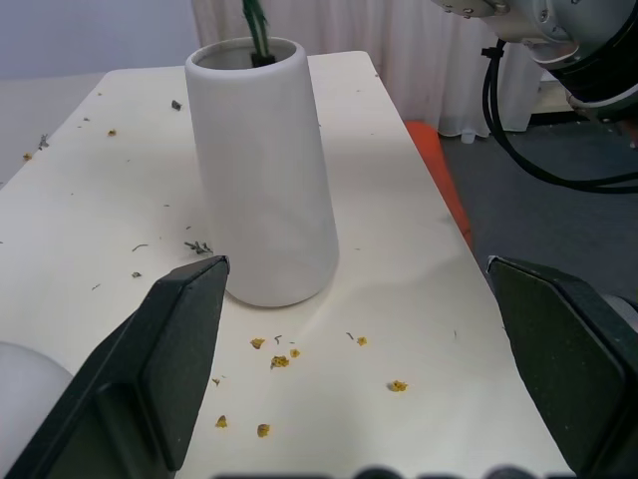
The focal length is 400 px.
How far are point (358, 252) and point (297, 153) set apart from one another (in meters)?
0.108

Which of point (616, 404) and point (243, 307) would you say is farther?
point (243, 307)

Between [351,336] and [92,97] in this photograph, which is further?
[92,97]

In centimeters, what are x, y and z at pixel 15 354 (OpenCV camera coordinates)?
(-7.9, 2.9, 10.0)

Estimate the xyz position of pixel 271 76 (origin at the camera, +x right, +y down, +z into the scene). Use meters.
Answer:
(-0.020, -0.069, 0.165)

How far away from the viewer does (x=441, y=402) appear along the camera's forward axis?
19.3 cm

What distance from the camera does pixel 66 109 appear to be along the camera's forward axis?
50.3 cm

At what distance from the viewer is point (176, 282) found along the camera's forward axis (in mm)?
77

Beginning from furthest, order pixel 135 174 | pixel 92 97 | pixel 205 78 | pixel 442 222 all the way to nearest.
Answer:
pixel 92 97 → pixel 135 174 → pixel 442 222 → pixel 205 78

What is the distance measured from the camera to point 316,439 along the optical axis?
7.26 inches

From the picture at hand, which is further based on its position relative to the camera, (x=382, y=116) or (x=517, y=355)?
(x=382, y=116)

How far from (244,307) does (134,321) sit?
182 millimetres

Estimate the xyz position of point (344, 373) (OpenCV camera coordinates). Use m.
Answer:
(0.013, 0.070, 0.209)

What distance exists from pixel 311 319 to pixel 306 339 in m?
0.014

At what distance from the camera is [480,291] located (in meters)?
0.244

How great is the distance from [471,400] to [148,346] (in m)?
0.176

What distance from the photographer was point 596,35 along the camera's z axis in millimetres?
210

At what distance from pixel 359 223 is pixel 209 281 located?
222 millimetres

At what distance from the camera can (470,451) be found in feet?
0.574

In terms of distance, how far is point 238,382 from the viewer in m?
0.209

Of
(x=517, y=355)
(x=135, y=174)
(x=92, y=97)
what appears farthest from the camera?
(x=92, y=97)

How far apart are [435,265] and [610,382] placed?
0.670 ft

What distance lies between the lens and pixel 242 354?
22.2 cm
